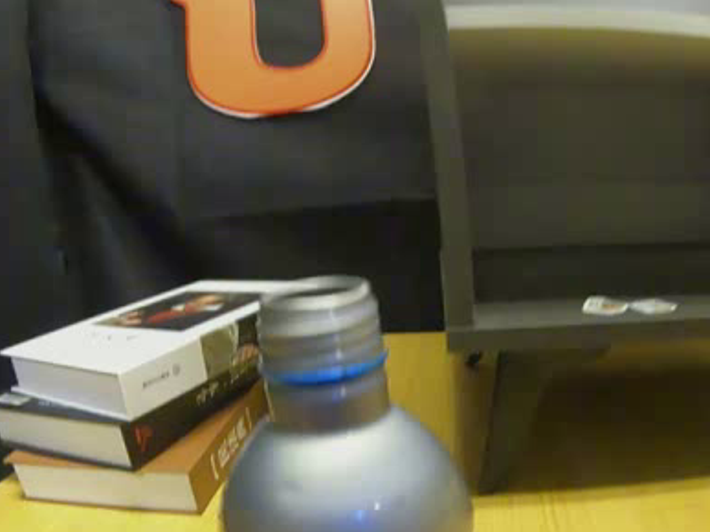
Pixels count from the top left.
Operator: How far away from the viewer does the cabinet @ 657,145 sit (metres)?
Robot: 0.502m
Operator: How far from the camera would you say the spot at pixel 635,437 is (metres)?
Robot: 0.395m
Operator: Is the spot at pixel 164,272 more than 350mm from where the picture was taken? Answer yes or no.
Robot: Yes
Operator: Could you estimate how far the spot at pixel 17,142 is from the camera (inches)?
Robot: 29.5in
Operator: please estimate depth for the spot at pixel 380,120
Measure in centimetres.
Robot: 73.0cm
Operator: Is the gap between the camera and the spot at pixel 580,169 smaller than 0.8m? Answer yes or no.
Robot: Yes
